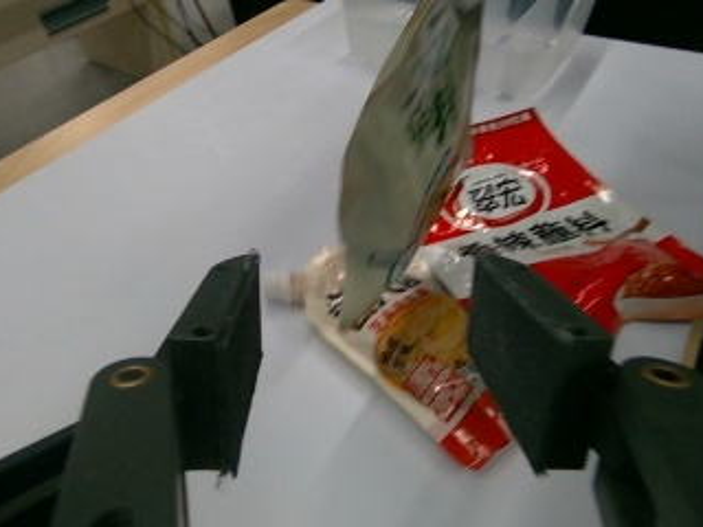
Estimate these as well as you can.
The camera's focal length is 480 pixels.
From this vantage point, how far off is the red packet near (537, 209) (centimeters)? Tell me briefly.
35.5 centimeters, roughly.

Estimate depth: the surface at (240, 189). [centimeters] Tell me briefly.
38.3 centimeters or so.

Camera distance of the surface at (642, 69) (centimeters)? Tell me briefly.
Around 48.4 centimeters.

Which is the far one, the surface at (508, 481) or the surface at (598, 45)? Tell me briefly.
The surface at (598, 45), by depth.

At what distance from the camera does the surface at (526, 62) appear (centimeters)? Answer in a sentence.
It's about 42.5 centimeters away.

